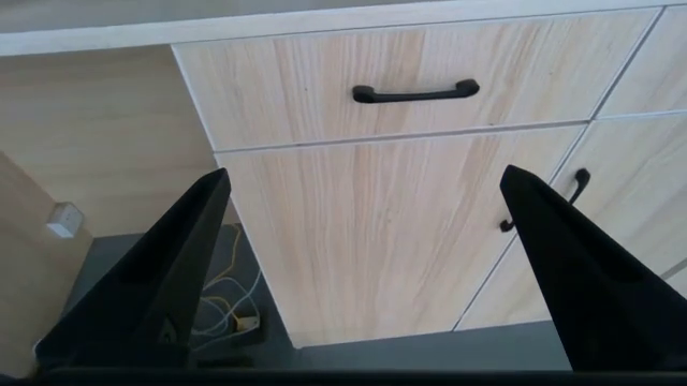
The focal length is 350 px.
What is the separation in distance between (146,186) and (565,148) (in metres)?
1.196

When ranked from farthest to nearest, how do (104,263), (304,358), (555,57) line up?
1. (104,263)
2. (304,358)
3. (555,57)

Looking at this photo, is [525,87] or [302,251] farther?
[302,251]

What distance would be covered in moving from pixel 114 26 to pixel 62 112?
820 mm

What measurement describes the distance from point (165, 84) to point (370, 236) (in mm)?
651

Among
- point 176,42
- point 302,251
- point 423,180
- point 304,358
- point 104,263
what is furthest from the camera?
point 104,263

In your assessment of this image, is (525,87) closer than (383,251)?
Yes

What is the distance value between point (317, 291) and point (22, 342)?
92.0 cm

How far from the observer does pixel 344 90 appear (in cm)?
36.7

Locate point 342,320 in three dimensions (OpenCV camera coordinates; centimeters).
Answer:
(0.4, 34.5, 94.2)

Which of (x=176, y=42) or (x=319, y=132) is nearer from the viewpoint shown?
(x=176, y=42)

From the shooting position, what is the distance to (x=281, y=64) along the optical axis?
0.331m

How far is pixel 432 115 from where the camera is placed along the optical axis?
41.4 cm

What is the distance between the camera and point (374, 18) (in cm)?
30.8

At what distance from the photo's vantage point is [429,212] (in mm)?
604

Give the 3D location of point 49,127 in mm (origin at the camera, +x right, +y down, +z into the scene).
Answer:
(-792, -176, 946)

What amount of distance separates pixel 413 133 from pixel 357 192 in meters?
0.132

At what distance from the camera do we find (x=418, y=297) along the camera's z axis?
0.894m

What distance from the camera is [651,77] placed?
1.435 feet

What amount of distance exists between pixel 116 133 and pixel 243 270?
1.846 ft

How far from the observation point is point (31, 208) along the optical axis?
106.8 cm

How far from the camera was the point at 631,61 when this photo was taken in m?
0.409

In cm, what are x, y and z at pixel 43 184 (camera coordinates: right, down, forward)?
(-95.8, -2.2, 111.9)
